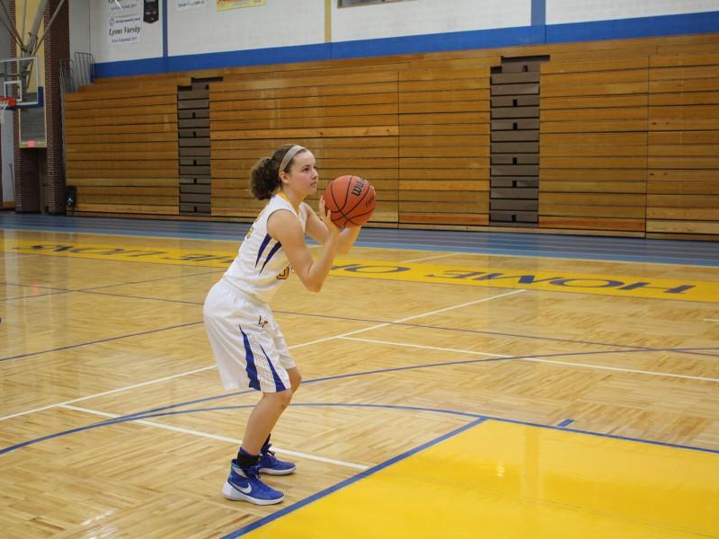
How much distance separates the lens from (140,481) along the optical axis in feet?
11.8

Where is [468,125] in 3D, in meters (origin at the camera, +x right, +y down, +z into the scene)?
(2.05, -2.70, 16.35)

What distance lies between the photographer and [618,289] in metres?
9.05

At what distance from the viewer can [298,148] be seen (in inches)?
141

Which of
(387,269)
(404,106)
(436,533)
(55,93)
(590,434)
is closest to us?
(436,533)

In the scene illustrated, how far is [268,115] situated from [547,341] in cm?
1322

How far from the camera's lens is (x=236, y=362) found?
135 inches

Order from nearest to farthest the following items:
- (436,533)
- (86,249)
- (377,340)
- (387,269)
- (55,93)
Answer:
(436,533) → (377,340) → (387,269) → (86,249) → (55,93)

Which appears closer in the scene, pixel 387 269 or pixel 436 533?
pixel 436 533

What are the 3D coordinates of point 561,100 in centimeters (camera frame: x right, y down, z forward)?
(354, -297, 1531)

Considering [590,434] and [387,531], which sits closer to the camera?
[387,531]

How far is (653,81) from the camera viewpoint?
14446 mm

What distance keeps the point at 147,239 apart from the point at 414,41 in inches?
252

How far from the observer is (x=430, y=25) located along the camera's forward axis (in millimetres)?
16798

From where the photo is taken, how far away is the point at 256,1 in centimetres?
1900

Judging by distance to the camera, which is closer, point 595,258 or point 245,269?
point 245,269

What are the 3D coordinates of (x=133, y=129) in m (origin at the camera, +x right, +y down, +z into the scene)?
(-5.34, -3.30, 20.70)

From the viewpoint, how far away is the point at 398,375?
5.47m

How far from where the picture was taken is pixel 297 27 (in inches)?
727

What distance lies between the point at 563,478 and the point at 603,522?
46cm

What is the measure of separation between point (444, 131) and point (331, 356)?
11.2 m

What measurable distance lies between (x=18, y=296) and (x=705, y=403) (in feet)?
22.3

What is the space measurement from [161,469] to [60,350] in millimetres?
2884
